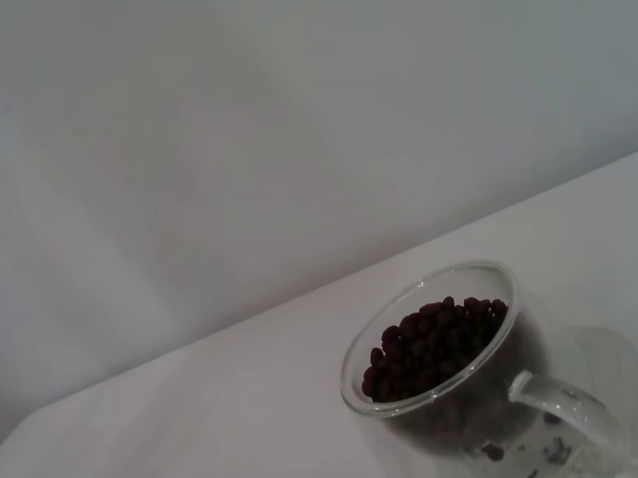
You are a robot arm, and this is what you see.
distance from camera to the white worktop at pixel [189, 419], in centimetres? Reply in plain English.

Relative to the camera, the white worktop at pixel [189, 419] sits at a depth of 55.5 cm.

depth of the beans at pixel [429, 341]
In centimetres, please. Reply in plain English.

The estimated depth of the beans at pixel [429, 341] from the camera is 27.0 cm.

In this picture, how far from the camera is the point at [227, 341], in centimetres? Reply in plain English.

The depth of the point at [227, 341] is 63.9 cm.

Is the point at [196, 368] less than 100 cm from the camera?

Yep.

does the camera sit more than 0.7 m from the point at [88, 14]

Nope.

